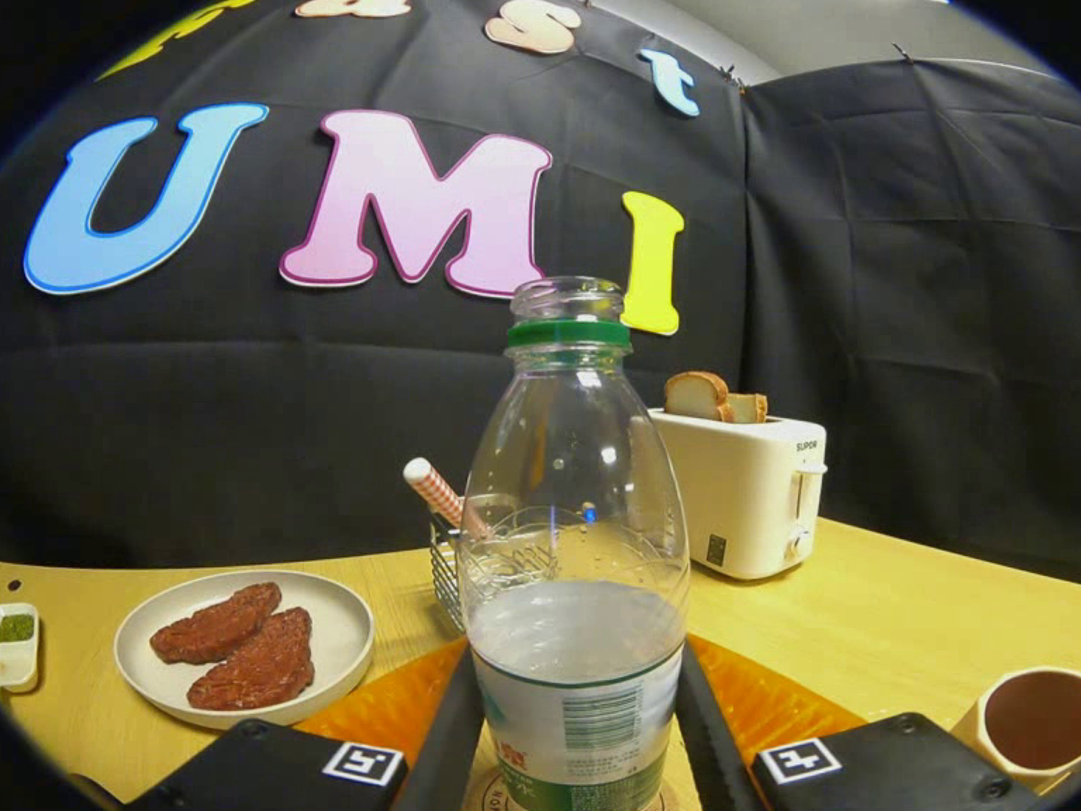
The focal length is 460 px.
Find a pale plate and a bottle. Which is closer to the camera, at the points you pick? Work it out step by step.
Pale plate: pixel (323, 596), depth ≈ 30.8 cm
Bottle: pixel (572, 547), depth ≈ 10.0 cm
Compare the depths: 10.0 < 30.8
Closer: bottle
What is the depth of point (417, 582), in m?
0.398
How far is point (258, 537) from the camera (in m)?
0.388
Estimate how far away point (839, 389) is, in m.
0.916
